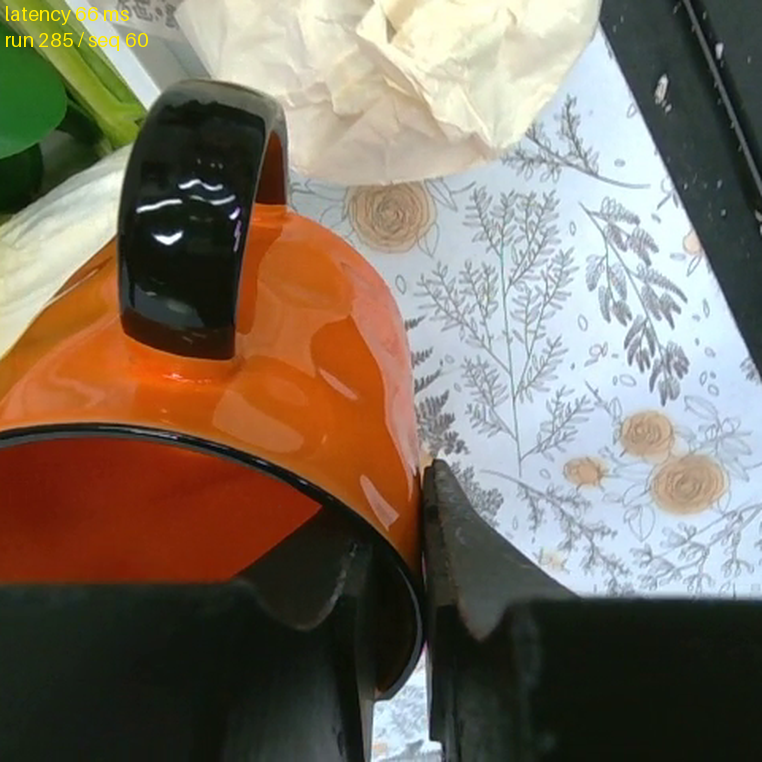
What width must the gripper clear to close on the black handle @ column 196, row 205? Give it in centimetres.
1.6 centimeters.
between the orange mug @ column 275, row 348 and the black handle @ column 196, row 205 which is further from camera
The orange mug.
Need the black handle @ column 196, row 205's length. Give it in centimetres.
3.6 centimeters.
